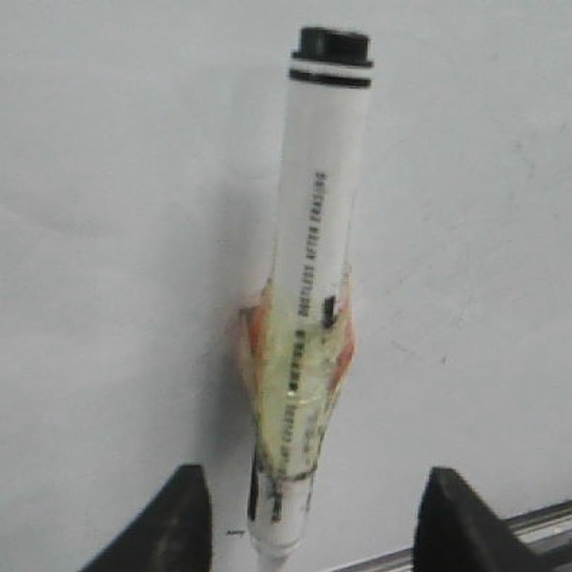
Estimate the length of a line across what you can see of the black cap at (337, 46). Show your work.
Actual size ≈ 1.1 cm
Opposite edges: (301, 42), (366, 50)
Apparent size = √((366 - 301)² + (50 - 42)²) = 65 px
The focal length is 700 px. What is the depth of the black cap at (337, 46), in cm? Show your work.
Distance from the camera = focal length × actual size / apparent size = 700 × 1.1 / 65 = 11.8 cm
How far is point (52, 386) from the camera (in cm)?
13.7
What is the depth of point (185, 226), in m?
0.14
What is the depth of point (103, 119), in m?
0.12
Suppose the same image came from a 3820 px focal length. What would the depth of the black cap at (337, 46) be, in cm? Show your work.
Distance from the camera = focal length × actual size / apparent size = 3820 × 1.1 / 65 = 64.6 cm
